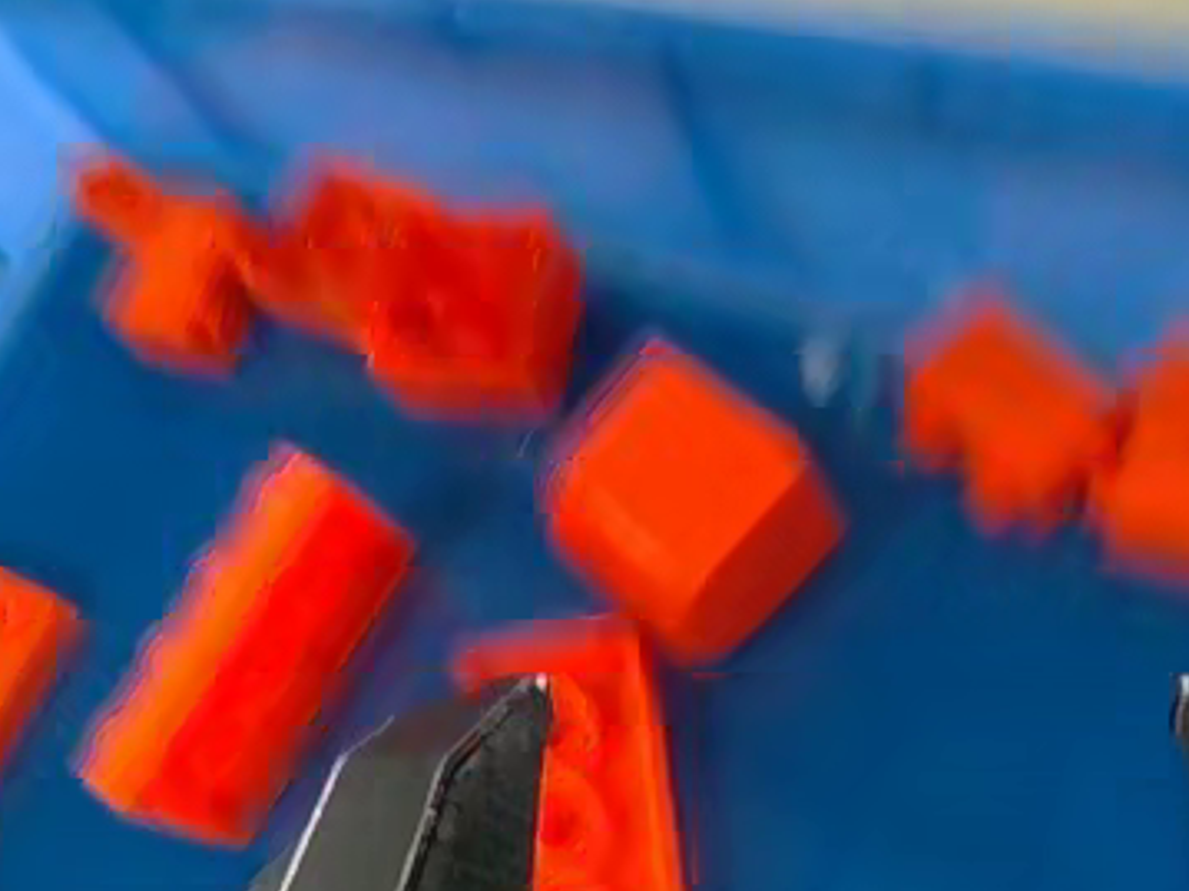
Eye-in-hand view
The camera is separated from the orange brick seen at x=687, y=501 by 19.7 cm.
Edge to edge, the orange brick seen at x=687, y=501 spans 4.1 cm.
